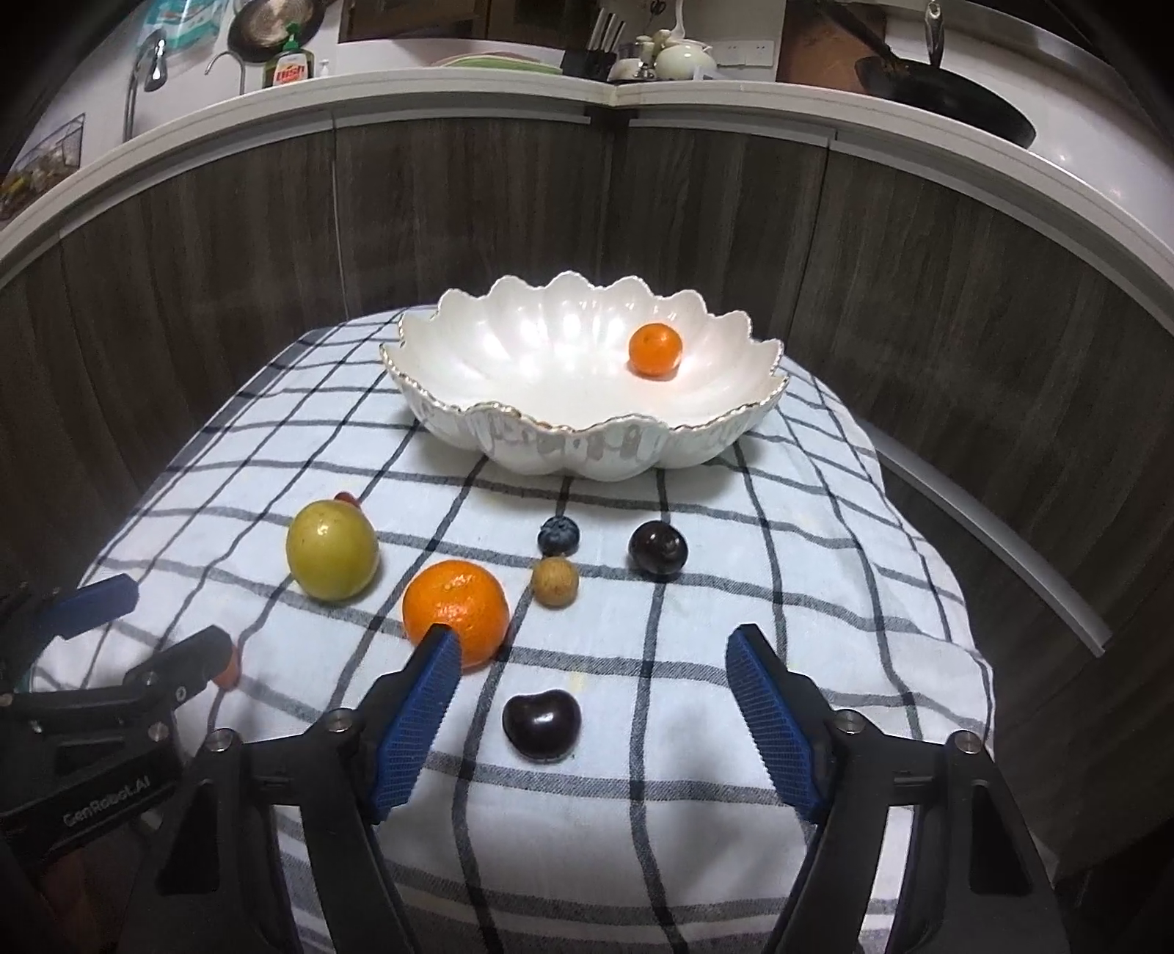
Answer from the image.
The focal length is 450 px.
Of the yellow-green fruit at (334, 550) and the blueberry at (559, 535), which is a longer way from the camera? blueberry
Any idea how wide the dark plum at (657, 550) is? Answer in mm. 29
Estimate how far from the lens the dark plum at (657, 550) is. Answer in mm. 212
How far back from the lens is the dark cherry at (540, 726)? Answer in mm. 140
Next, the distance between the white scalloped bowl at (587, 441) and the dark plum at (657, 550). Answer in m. 0.061
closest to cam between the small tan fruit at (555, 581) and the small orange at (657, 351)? small tan fruit
